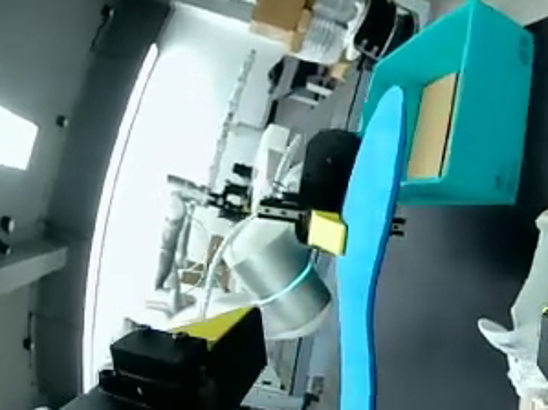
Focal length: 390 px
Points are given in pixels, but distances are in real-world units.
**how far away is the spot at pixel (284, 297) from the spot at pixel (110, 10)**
around 516.3cm

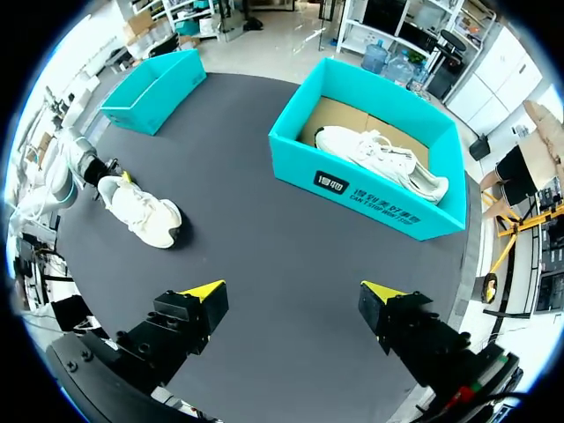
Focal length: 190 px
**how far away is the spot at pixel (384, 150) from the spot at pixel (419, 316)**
around 32.5cm

